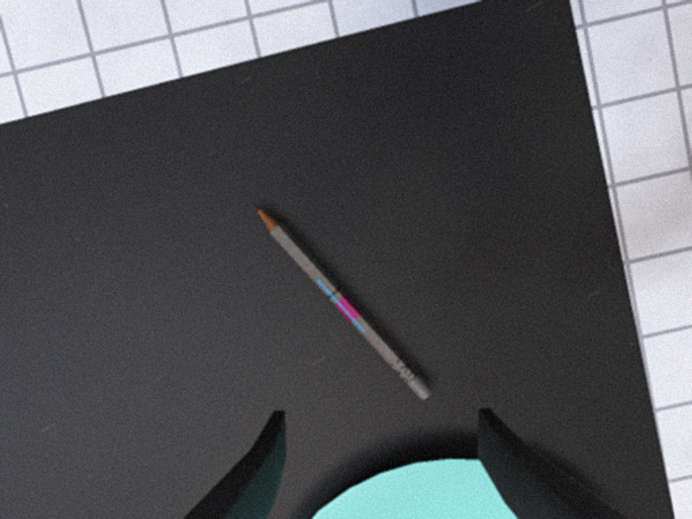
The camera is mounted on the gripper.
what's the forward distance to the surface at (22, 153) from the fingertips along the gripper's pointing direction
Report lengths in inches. 3.7 inches
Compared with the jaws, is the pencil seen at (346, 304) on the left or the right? Left
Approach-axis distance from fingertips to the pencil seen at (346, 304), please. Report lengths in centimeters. 8.3 centimeters
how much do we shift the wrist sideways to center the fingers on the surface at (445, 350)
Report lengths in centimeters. Right 4.6 centimeters
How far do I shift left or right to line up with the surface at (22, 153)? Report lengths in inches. Left 7.6 inches
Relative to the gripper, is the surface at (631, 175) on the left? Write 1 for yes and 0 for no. 0
